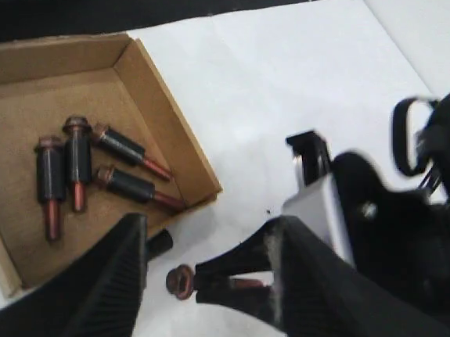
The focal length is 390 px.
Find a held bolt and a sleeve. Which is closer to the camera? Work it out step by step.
Held bolt: at (179, 281), depth ≈ 22.9 cm
Sleeve: at (160, 241), depth ≈ 28.2 cm
Compare the depths: 22.9 < 28.2
Closer to the camera: held bolt
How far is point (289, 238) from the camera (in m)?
0.10
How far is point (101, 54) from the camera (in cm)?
32.0
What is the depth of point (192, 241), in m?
0.31
